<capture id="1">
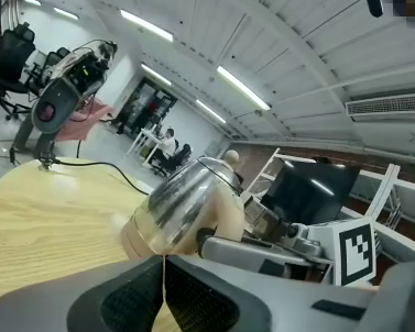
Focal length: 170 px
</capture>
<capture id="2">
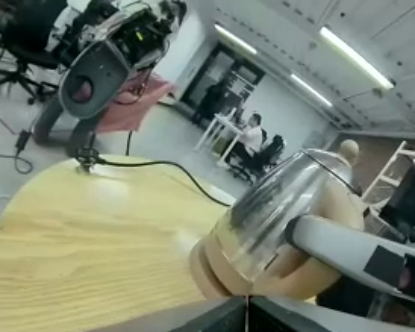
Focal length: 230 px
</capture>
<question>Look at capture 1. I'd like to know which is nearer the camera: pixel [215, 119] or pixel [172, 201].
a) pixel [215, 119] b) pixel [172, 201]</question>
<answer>b</answer>
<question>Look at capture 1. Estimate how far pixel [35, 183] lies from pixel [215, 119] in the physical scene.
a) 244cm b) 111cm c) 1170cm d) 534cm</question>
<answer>d</answer>
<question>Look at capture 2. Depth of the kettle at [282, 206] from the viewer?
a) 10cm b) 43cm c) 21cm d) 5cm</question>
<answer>c</answer>
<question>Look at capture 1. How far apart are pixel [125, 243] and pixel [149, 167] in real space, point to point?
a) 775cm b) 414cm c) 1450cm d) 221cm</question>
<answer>b</answer>
